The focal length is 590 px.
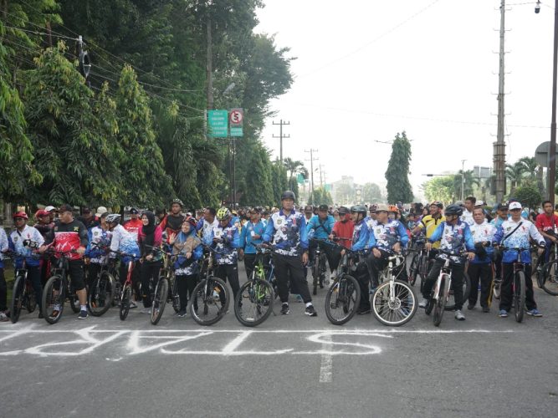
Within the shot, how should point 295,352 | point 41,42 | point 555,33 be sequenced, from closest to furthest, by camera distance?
point 295,352
point 555,33
point 41,42

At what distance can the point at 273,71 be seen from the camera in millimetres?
51154

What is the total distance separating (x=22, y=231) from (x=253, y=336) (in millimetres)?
4490

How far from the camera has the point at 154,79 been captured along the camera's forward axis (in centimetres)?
3177

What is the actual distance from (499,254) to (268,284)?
4.31 metres

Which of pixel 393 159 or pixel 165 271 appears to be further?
pixel 393 159

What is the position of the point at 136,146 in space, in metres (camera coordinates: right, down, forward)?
(-4.76, -2.09, 19.78)

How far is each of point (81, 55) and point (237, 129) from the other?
15.5 metres

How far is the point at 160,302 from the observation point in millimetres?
9153

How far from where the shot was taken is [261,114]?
53674 mm

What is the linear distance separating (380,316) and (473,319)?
1621mm

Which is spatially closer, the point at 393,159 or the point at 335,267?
the point at 335,267

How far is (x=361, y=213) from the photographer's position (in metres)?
11.1

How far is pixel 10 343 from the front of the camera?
7833 mm

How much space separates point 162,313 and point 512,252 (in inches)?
230

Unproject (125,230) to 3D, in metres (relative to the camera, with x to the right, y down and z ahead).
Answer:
(-2.72, 0.38, 10.46)

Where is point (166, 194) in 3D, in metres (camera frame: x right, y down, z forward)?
(-4.19, -0.55, 22.10)

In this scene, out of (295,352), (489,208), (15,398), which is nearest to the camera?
(15,398)

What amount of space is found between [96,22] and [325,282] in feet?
66.9

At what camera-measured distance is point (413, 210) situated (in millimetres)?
17246

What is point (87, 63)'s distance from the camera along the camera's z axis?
18.4 m

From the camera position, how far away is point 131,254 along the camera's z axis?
1031 cm

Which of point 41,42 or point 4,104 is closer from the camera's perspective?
point 4,104
